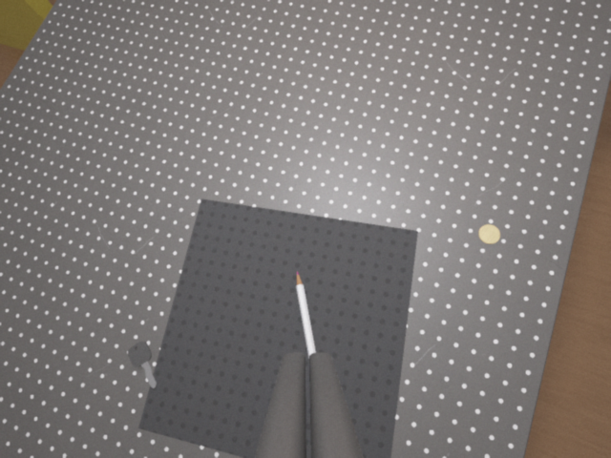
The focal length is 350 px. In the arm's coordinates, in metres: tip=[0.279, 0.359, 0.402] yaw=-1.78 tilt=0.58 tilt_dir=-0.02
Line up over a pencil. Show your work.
Pencil: at (305, 316)
Spot straight below the gripper: (340, 331)
Gap right in the picture: about -0.039 m
Gap up in the picture: about 0.017 m
Picture right, in the arm's axes = (cos(yaw), sin(yaw)) = (cos(-1.78), sin(-1.78)) = (-0.208, -0.978)
Picture up, in the arm's axes = (-sin(yaw), cos(yaw)) = (0.978, -0.208)
Move = gap right * picture right + gap up * picture up = -0.039 * (-0.208, -0.978) + 0.017 * (0.978, -0.208) = (0.025, 0.035) m
Target = tip + move = (0.279, 0.359) + (0.025, 0.035) = (0.304, 0.394) m
Distance to move = sqrt(0.025^2 + 0.035^2) = 0.043 m
Already lined up (within 0.02 m)? 0.043 >= 0.02, so no
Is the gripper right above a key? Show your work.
Key: at (142, 360)
Spot straight below the gripper: (340, 331)
Gap right in the picture: about -0.232 m
Gap up in the picture: about -0.029 m
Picture right, in the arm's axes = (cos(yaw), sin(yaw)) = (cos(-1.78), sin(-1.78)) = (-0.208, -0.978)
Picture up, in the arm's axes = (-sin(yaw), cos(yaw)) = (0.978, -0.208)
Move = gap right * picture right + gap up * picture up = -0.232 * (-0.208, -0.978) + (-0.029) * (0.978, -0.208) = (0.020, 0.233) m
Target = tip + move = (0.279, 0.359) + (0.020, 0.233) = (0.299, 0.592) m
Distance to move = sqrt(0.020^2 + 0.233^2) = 0.234 m
Lined up (within 0.02 m)? 0.234 >= 0.02, so no
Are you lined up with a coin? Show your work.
Coin: at (489, 234)
Spot straight below the gripper: (340, 331)
Gap right in the picture: about 0.172 m
Gap up in the picture: about 0.103 m
Picture right, in the arm's axes = (cos(yaw), sin(yaw)) = (cos(-1.78), sin(-1.78)) = (-0.208, -0.978)
Picture up, in the arm's axes = (-sin(yaw), cos(yaw)) = (0.978, -0.208)
Move = gap right * picture right + gap up * picture up = 0.172 * (-0.208, -0.978) + 0.103 * (0.978, -0.208) = (0.065, -0.190) m
Target = tip + move = (0.279, 0.359) + (0.065, -0.190) = (0.344, 0.169) m
Distance to move = sqrt(0.065^2 + (-0.190)^2) = 0.201 m
Lined up (within 0.02 m)? 0.201 >= 0.02, so no
